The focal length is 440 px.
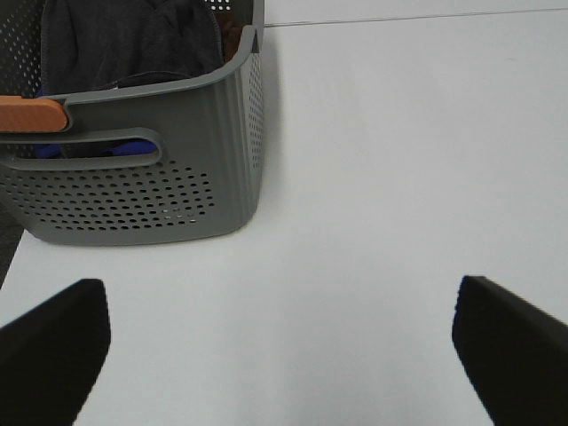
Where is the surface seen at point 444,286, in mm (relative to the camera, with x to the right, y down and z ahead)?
(145, 83, 396)

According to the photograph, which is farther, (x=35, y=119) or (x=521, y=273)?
(x=521, y=273)

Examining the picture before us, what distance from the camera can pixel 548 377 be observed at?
8.5 centimetres

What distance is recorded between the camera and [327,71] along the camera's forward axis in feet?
2.017

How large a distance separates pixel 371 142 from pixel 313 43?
0.736 ft

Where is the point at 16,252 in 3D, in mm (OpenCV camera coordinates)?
(-265, 59, 440)

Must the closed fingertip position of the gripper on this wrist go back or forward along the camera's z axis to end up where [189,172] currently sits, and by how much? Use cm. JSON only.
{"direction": "forward", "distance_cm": 23.7}

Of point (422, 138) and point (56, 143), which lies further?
point (422, 138)

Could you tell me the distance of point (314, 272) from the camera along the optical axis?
411 mm

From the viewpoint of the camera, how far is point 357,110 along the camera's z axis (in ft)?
1.834

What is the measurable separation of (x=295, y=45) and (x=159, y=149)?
1.310 feet

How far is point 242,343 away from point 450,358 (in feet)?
0.555

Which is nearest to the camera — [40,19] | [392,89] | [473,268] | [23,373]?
[23,373]

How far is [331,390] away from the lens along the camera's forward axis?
343 millimetres

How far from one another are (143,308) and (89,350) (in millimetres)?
304

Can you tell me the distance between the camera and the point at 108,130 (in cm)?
31.1

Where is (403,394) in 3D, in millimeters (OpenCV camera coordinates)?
(93, 154, 339)

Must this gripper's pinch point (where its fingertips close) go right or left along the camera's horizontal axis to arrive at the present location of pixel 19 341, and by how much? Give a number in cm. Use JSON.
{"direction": "left", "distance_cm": 5.0}

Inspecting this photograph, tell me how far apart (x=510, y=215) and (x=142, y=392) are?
378 millimetres

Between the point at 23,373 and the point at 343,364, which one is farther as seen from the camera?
the point at 343,364

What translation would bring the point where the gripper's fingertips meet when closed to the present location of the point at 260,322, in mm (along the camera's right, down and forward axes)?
(-19, 80, 261)

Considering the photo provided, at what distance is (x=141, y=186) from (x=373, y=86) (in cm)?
35.6

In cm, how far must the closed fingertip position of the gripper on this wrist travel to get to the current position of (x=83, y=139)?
24.6

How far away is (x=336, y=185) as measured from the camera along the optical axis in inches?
18.83

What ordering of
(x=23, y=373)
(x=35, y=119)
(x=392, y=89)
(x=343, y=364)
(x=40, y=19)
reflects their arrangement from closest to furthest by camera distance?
1. (x=23, y=373)
2. (x=35, y=119)
3. (x=343, y=364)
4. (x=40, y=19)
5. (x=392, y=89)

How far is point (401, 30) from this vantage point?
0.675m

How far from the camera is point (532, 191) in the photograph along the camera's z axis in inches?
18.22
